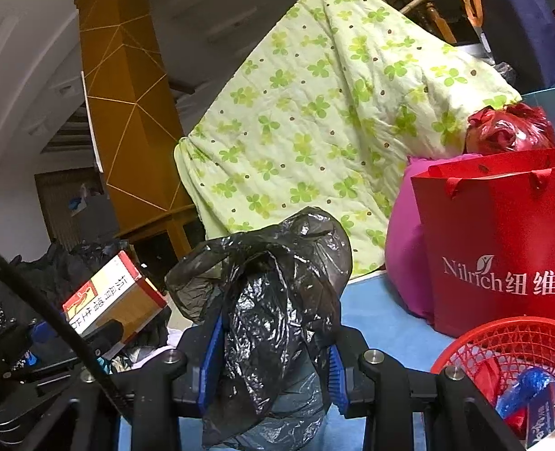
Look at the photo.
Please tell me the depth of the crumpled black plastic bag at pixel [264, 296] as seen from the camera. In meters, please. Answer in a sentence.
In this image, the depth of the crumpled black plastic bag at pixel [264, 296] is roughly 0.094 meters.
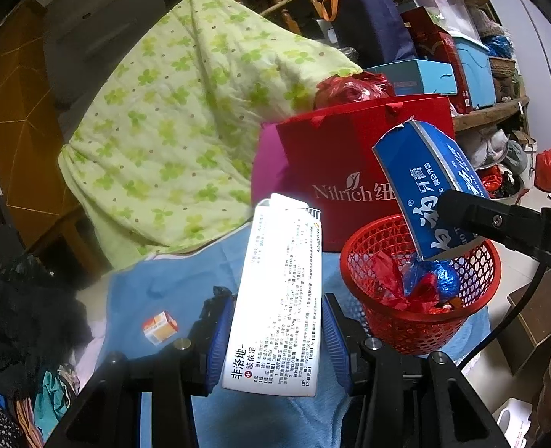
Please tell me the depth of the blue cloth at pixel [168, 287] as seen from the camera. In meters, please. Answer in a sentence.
In this image, the depth of the blue cloth at pixel [168, 287] is roughly 0.704 meters.
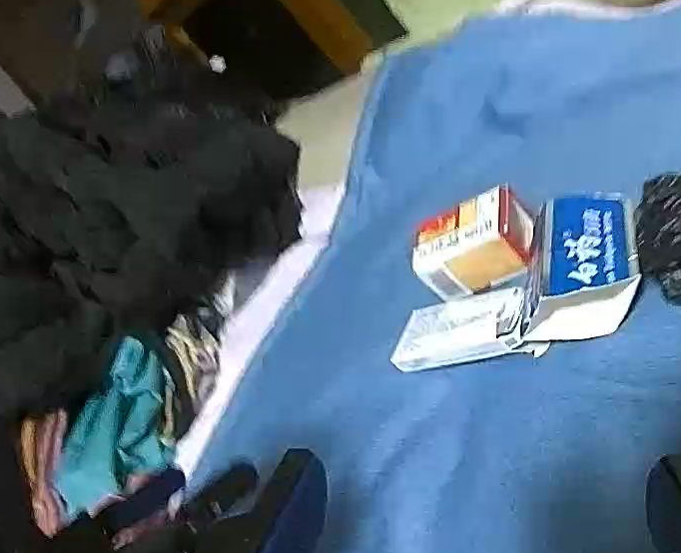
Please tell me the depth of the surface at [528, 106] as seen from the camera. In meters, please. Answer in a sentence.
In this image, the depth of the surface at [528, 106] is roughly 0.589 meters.
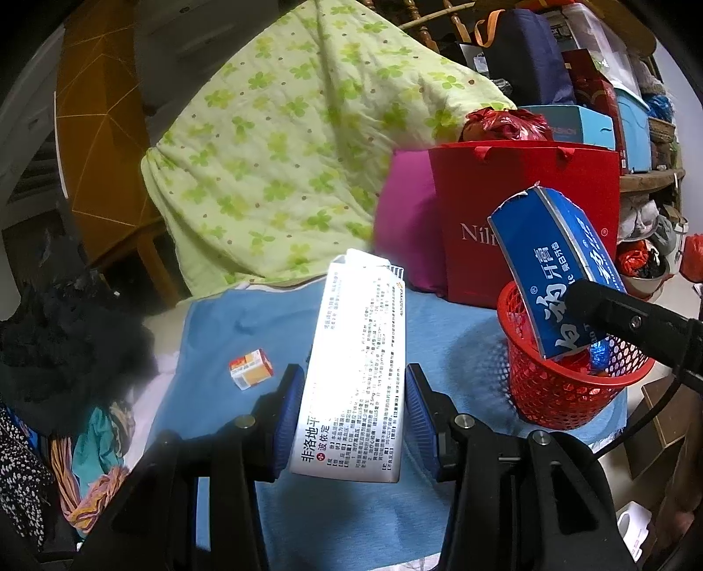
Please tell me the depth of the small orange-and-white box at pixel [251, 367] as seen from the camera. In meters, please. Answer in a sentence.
In this image, the depth of the small orange-and-white box at pixel [251, 367] is roughly 0.497 meters.
